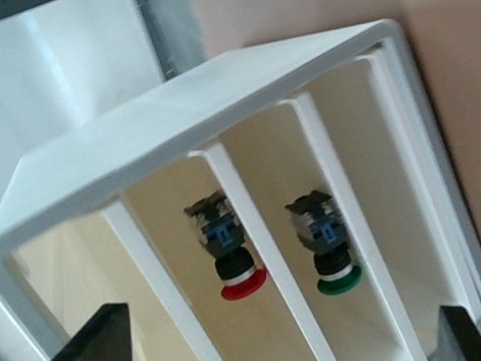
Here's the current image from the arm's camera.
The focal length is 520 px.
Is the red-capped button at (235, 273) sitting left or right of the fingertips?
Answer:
left
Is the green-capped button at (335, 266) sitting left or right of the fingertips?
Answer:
right
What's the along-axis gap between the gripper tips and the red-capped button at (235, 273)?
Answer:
225 mm
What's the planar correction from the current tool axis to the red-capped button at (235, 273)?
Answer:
left 52 mm / down 61 mm
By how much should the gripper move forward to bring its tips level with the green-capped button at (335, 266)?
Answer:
242 mm
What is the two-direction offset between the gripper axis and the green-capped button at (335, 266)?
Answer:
right 24 mm / down 61 mm
